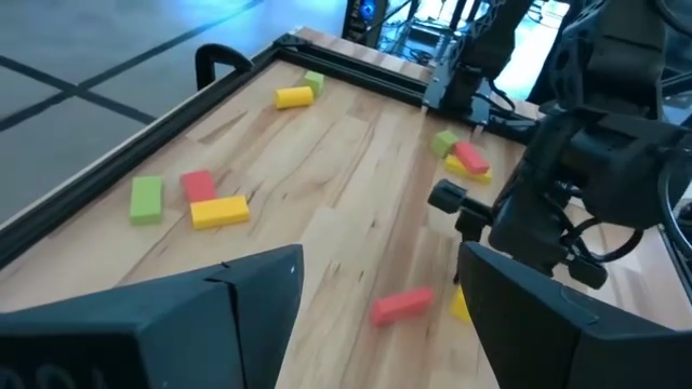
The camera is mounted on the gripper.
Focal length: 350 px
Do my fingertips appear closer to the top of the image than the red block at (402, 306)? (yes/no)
Yes.
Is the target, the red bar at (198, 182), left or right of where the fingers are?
Left.
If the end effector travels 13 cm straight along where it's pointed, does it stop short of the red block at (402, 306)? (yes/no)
yes
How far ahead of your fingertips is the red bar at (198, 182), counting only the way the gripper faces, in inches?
11.7 in ahead.
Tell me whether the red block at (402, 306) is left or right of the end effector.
Going by the photo, right.
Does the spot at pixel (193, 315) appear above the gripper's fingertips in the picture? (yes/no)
No.
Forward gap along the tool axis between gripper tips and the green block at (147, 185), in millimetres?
283 mm forward.
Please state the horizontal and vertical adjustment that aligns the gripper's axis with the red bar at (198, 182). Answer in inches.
In gripper coordinates, pointing the fingers straight at the red bar at (198, 182) calls for a shift of 7.5 in left and 2.7 in down.
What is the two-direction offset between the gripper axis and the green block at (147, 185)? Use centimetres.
It's 24.3 cm left and 6.7 cm down in the gripper's frame.
